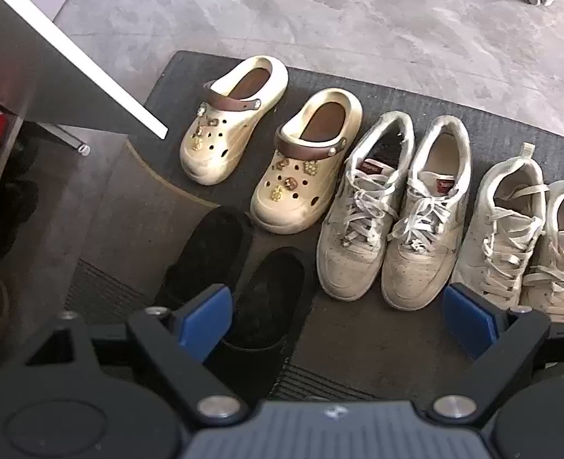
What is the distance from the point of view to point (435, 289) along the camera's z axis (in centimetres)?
49.8

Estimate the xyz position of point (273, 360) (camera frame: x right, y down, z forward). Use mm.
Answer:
(-16, 183, 546)

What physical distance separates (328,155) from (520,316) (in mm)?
491

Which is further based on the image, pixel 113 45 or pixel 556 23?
pixel 113 45

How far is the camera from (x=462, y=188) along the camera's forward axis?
1.580 feet

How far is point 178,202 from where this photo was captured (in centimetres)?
66.8

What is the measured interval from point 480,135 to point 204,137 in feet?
1.450

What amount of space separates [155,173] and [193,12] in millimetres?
407

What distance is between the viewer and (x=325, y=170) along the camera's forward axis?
56.5cm

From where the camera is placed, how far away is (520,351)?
65 millimetres

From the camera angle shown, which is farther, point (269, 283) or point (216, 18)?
point (216, 18)

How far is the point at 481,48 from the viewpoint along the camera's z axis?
0.623 m

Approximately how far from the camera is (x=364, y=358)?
1.679 ft

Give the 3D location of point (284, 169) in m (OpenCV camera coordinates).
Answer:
(0.003, -0.086, 0.579)

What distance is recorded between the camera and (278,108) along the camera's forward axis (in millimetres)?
673

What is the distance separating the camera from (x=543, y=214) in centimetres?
44.3

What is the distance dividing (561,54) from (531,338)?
78.4 centimetres

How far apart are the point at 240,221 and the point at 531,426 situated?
0.587m

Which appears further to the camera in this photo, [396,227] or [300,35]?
[300,35]

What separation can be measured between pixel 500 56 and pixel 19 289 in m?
1.090

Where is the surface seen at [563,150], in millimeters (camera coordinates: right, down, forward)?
(458, -127, 537)
